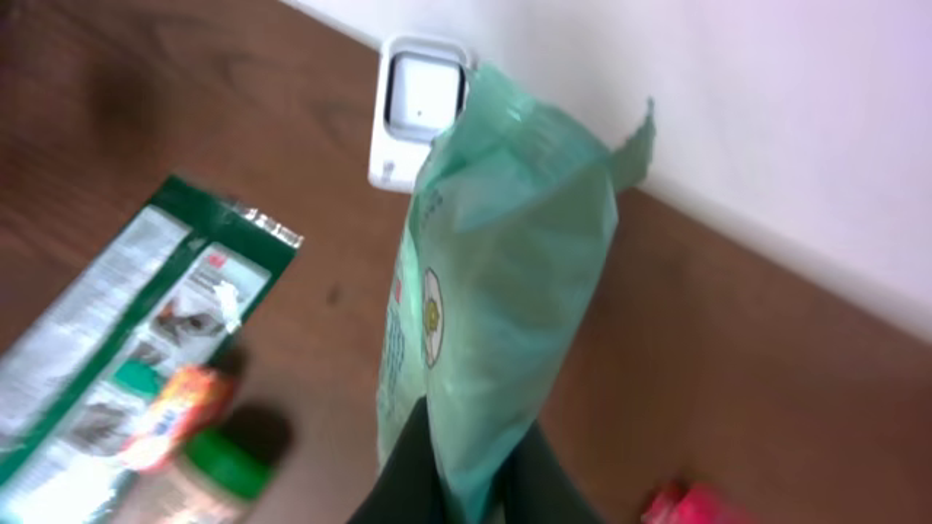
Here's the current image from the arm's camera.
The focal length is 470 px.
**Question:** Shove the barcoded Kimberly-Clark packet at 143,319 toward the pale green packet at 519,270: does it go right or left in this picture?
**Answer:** right

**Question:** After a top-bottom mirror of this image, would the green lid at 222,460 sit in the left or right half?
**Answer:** left

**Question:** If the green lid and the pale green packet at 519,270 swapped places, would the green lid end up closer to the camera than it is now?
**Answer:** yes

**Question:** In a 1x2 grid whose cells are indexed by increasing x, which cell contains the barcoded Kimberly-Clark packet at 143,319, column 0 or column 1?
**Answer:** column 0

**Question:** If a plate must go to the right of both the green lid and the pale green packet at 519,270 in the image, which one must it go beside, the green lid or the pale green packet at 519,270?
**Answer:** the pale green packet

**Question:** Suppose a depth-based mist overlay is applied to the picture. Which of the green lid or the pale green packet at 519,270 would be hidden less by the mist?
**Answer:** the pale green packet

